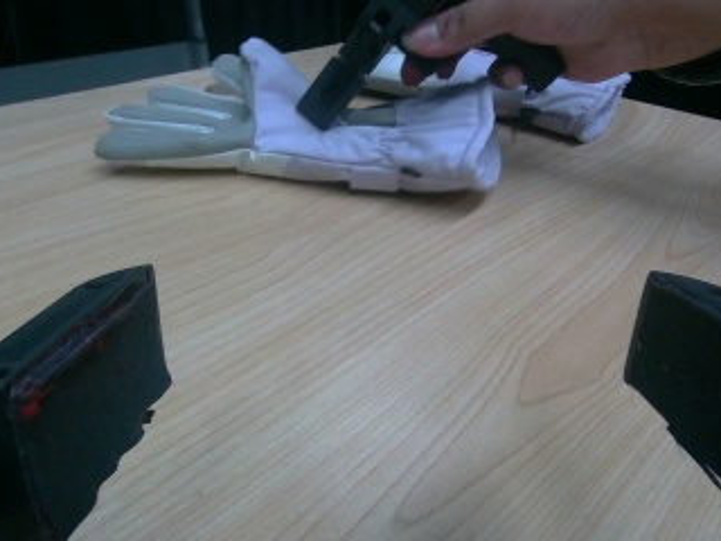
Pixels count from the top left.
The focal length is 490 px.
**Has the spot at (417, 269) got more than 10cm of space between it and the camera?**
yes

**Farther one, the spot at (460, 469) or the spot at (59, 384)?**
the spot at (460, 469)

**Does the camera see the spot at (14, 251) from a shorter distance than the spot at (435, 357)?**
no

**What's the range from the camera to the spot at (595, 445)? I need it in cm.**
15.1cm

